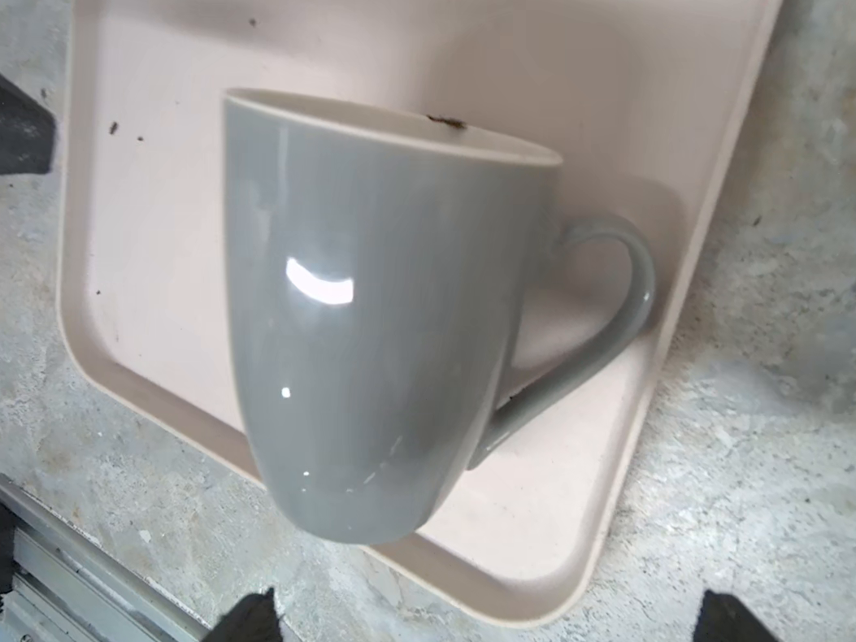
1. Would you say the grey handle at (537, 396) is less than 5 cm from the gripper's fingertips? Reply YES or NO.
NO
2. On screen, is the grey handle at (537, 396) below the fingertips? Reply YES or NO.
NO.
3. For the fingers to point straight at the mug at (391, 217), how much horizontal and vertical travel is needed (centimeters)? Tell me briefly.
Just 1.7 cm left and 5.6 cm up.
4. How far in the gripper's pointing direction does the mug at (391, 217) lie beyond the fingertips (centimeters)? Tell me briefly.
Roughly 4.0 cm ahead of the tips.
